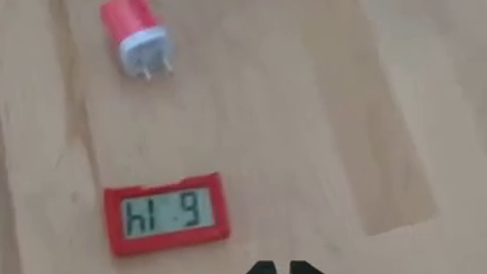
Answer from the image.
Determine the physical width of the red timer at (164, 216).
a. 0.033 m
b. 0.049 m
a.

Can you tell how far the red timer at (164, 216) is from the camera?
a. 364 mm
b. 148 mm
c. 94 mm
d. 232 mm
d.

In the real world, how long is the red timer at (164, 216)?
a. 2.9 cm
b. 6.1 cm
b.

